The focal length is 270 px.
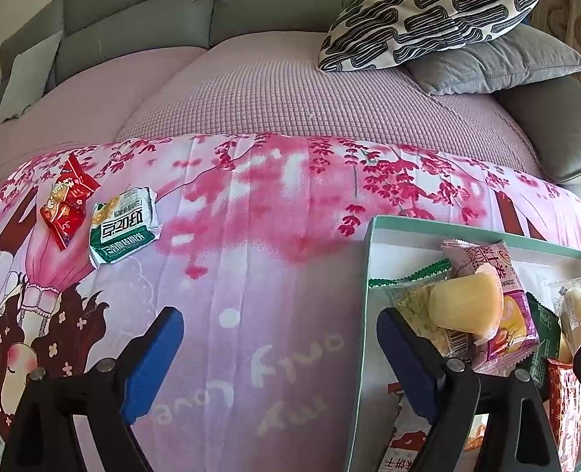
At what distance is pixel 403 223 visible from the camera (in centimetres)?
18.2

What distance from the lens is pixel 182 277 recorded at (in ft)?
0.606

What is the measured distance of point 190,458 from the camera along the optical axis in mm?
112

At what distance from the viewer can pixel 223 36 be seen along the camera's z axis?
640 millimetres

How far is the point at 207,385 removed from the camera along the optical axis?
141 mm

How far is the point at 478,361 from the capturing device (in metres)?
0.119

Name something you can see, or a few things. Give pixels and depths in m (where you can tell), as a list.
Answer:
- counter (262, 270): 0.189 m
- teal-rimmed box (371, 271)
- lilac cover (280, 88): 0.336 m
- red packet (65, 200): 0.187 m

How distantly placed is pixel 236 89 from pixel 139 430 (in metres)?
0.411

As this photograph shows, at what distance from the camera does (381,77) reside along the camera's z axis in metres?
0.346

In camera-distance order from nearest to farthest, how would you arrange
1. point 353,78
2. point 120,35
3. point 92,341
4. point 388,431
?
point 388,431 → point 92,341 → point 353,78 → point 120,35

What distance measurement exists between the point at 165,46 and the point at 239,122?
2.192 ft

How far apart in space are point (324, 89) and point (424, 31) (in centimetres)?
18.5

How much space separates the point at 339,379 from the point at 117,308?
169 millimetres

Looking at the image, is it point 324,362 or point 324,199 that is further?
point 324,199

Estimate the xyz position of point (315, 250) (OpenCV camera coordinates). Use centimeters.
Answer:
(1.9, 1.1, 19.8)

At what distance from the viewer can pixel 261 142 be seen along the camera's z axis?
27.0 centimetres

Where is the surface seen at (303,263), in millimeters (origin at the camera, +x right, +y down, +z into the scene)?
(9, 20, 192)

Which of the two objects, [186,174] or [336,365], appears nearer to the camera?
[336,365]
